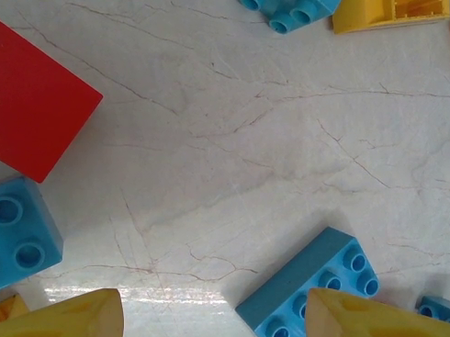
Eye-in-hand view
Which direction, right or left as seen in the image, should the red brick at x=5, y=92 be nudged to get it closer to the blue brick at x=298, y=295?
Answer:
right
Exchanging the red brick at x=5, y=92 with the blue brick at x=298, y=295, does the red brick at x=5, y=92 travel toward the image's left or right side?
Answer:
right
